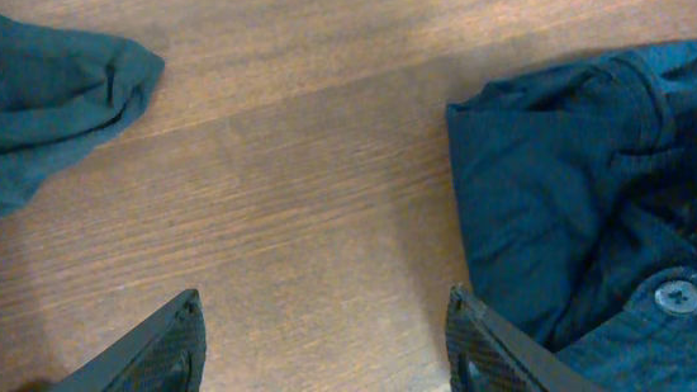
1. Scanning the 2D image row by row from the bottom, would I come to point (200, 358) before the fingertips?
yes
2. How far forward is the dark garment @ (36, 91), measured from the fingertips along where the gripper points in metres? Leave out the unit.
0.207
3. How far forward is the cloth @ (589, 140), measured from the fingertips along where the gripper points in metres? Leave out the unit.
0.142
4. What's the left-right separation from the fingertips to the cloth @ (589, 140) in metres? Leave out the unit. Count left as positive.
-0.147
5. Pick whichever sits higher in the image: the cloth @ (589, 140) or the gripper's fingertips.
the cloth @ (589, 140)
